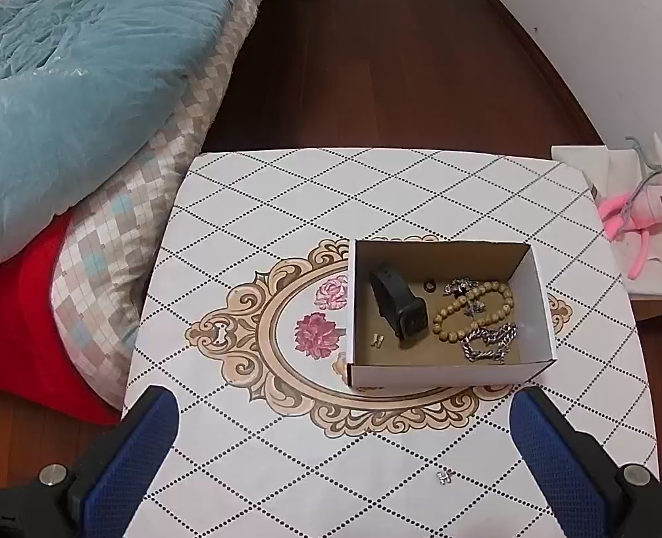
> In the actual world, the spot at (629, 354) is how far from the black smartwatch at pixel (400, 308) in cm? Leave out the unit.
28.0
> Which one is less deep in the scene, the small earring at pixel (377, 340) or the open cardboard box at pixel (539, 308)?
open cardboard box
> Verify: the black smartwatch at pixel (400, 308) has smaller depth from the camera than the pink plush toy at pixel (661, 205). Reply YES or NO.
YES
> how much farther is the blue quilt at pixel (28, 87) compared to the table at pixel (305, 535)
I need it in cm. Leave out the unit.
9.0
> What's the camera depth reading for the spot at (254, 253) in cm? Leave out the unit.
44.7
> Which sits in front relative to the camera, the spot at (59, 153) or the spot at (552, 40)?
spot at (59, 153)
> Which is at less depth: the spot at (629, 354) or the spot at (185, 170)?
spot at (629, 354)
